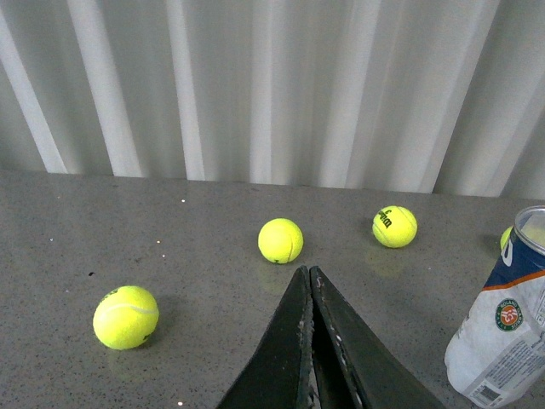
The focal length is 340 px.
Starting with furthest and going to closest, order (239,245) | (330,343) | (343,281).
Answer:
(239,245)
(343,281)
(330,343)

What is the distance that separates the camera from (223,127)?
666mm

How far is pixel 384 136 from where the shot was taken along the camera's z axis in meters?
0.66

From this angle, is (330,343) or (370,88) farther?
(370,88)

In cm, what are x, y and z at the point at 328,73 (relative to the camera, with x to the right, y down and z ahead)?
(10.0, -24.2, 60.3)

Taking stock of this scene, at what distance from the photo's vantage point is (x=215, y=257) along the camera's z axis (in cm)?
52.0

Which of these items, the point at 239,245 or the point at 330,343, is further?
the point at 239,245

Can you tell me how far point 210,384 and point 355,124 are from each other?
0.50 metres

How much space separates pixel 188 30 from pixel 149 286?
412mm

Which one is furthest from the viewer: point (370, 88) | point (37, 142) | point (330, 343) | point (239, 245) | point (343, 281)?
point (37, 142)

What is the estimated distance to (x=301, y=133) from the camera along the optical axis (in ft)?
2.17

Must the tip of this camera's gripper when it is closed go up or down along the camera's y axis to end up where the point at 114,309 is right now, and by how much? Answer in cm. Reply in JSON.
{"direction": "down", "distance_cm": 8.4}

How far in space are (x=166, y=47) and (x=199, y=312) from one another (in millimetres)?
448

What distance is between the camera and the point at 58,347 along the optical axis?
0.38m

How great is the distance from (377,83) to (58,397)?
63.3 cm

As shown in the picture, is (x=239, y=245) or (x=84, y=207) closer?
(x=239, y=245)

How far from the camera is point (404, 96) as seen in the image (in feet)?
2.04

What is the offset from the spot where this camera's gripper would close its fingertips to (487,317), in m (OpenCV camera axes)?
(0.187, 0.077, 0.205)

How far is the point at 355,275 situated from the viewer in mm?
502

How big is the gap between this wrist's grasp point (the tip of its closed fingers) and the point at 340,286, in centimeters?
40.0

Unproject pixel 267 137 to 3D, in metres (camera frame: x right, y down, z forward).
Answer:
(-0.008, -0.139, 0.661)

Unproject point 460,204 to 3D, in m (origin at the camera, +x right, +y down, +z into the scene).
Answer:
(0.390, -0.010, 0.699)

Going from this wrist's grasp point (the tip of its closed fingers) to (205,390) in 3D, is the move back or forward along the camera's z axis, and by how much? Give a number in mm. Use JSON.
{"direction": "forward", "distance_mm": 245}

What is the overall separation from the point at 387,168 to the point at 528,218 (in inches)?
16.94

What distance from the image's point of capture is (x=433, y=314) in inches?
17.78

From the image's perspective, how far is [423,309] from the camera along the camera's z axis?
45.8cm

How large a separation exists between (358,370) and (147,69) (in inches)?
26.02
